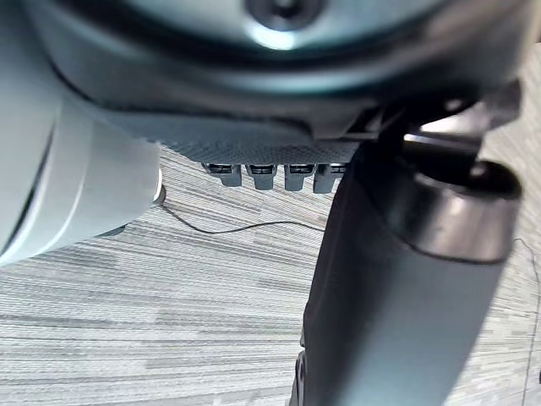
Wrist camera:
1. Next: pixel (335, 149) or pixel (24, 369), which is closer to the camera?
pixel (335, 149)
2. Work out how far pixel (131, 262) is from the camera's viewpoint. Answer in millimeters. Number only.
553
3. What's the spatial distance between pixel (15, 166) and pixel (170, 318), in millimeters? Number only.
602
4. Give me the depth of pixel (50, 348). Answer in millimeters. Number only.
490
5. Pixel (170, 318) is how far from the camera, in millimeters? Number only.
601
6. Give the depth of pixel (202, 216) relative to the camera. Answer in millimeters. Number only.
622
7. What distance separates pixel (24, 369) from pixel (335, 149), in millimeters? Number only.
721
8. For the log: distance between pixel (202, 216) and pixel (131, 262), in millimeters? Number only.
182
